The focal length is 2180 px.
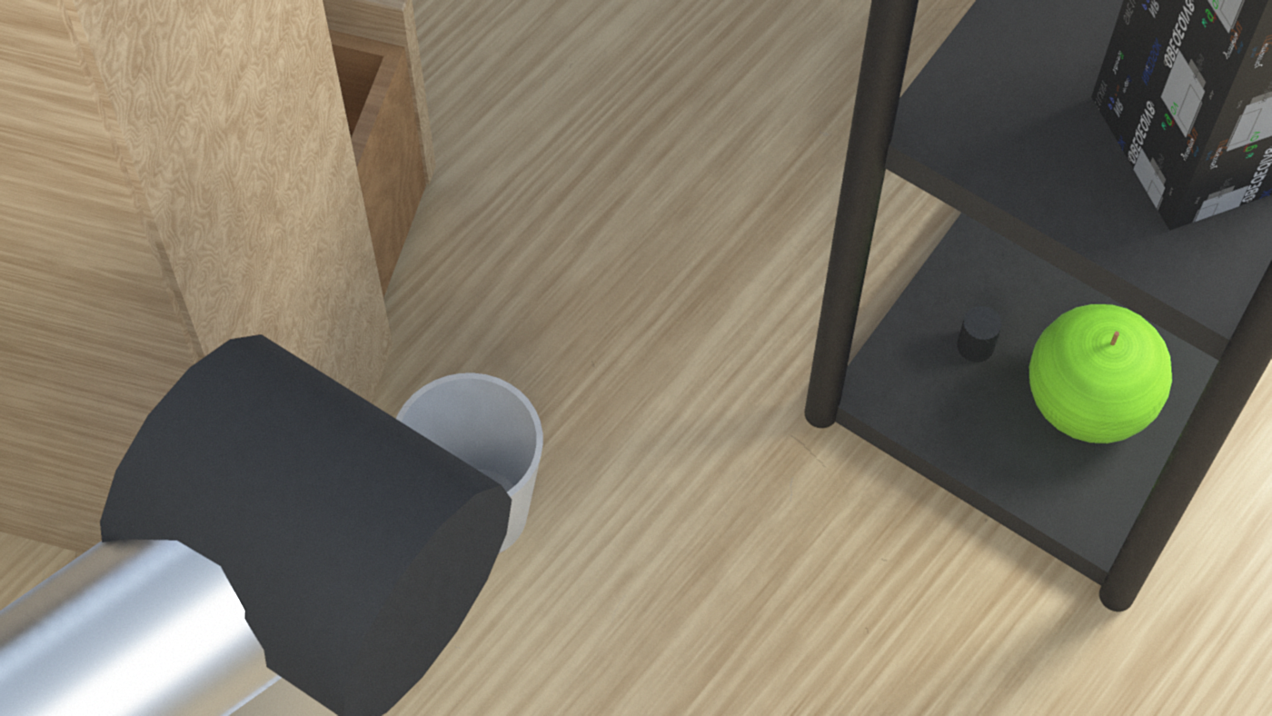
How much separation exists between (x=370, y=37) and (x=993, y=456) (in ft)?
1.233

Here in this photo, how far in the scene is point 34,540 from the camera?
1097 mm

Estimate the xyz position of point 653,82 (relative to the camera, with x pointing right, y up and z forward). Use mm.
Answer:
(10, 155, 1227)

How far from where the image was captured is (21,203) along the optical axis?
765mm

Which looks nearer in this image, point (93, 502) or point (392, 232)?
point (93, 502)

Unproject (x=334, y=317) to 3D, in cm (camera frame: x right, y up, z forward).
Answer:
(-14.1, 1.9, 102.2)

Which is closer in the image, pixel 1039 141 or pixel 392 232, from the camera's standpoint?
pixel 1039 141

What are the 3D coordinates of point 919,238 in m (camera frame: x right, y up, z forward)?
(0.153, 0.065, 1.181)

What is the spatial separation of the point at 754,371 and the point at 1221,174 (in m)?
0.346

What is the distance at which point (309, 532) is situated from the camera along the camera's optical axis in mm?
643

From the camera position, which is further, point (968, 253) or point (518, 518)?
point (968, 253)

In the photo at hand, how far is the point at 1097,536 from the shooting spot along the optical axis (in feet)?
3.548

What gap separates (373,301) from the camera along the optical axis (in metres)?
1.087

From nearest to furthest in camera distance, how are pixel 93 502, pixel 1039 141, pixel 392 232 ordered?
pixel 1039 141, pixel 93 502, pixel 392 232

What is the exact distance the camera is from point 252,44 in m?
0.813

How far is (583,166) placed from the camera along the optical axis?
1.201 m

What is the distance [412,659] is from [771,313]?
0.505 m

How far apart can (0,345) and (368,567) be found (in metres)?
0.313

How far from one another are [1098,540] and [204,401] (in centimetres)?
55.8

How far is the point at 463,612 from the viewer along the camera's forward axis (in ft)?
2.340

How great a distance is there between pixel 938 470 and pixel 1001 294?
0.354 ft

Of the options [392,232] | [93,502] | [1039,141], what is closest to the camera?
[1039,141]

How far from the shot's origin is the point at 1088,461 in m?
1.100
